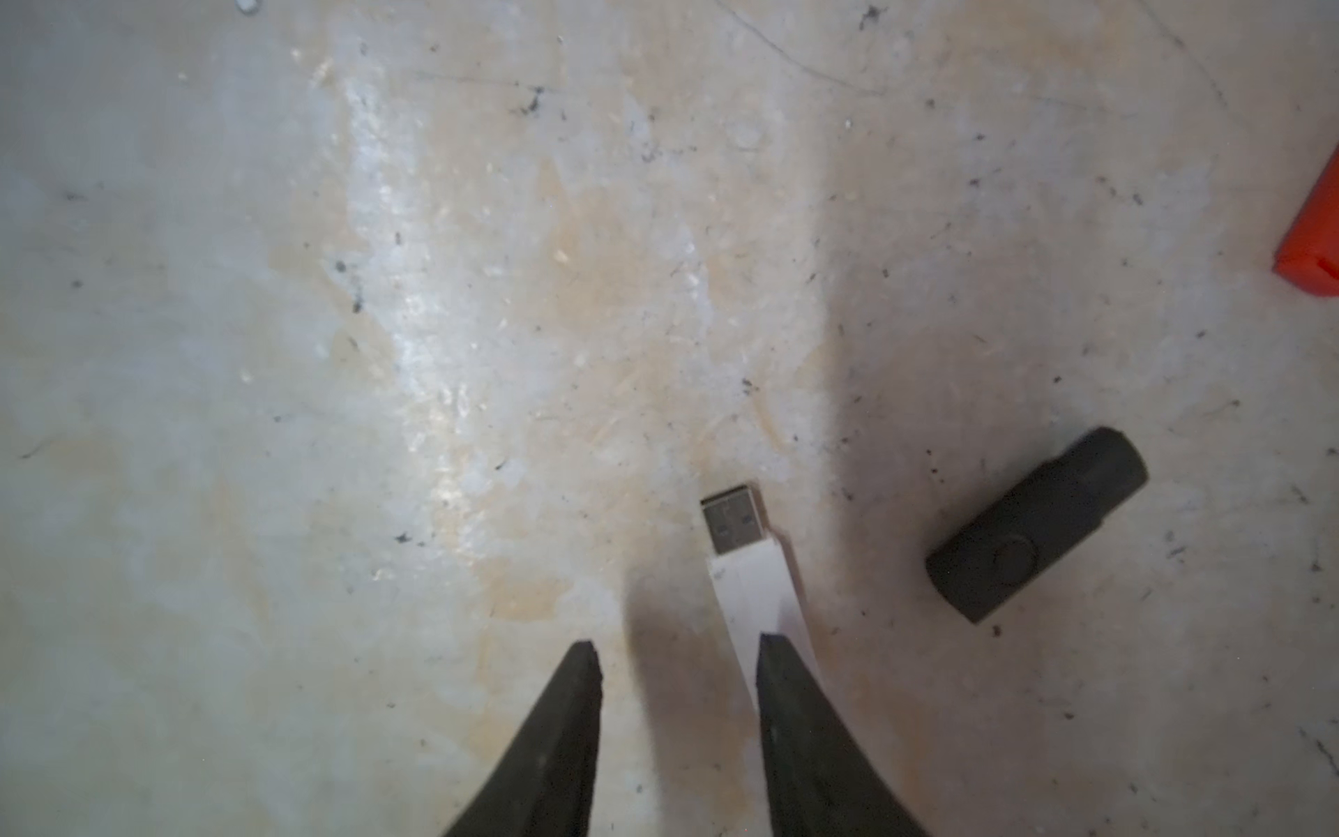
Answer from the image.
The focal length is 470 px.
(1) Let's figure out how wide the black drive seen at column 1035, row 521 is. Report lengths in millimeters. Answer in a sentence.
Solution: A gripper closing on the black drive seen at column 1035, row 521 needs an opening of about 19 mm.
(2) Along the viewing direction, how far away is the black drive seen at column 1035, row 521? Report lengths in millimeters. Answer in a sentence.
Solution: From the lens, the black drive seen at column 1035, row 521 is about 110 mm away.
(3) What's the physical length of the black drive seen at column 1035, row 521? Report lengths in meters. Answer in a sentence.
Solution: Lengthwise, the black drive seen at column 1035, row 521 comes in at around 0.056 m.
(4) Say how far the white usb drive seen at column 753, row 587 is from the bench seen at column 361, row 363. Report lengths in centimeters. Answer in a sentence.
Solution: A string stretched from the white usb drive seen at column 753, row 587 to the bench seen at column 361, row 363 would measure 10.0 cm.
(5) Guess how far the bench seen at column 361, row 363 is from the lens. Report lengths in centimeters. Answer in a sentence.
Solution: The bench seen at column 361, row 363 has a depth from the camera of 10.1 cm.
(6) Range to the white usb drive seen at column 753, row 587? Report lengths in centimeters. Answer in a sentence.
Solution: The camera is separated from the white usb drive seen at column 753, row 587 by 11.1 cm.
